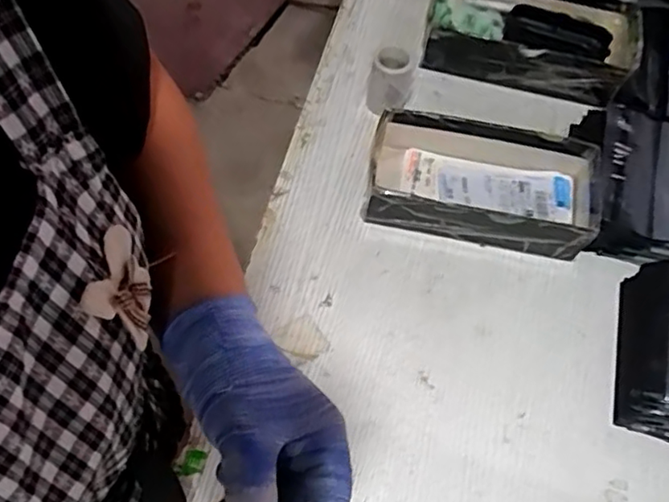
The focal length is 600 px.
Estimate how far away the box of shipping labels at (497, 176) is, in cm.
59.4
